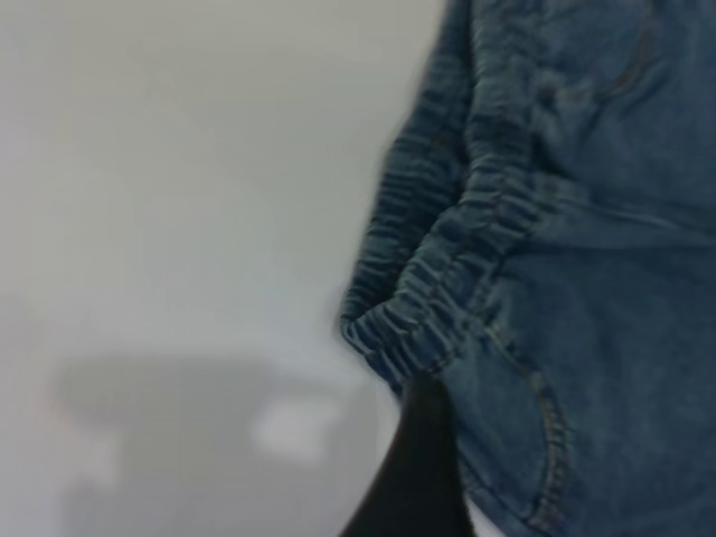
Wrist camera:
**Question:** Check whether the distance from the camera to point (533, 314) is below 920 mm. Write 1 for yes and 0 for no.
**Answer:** 1

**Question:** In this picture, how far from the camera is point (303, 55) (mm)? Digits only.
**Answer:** 371

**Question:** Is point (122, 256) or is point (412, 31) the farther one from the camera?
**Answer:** point (412, 31)

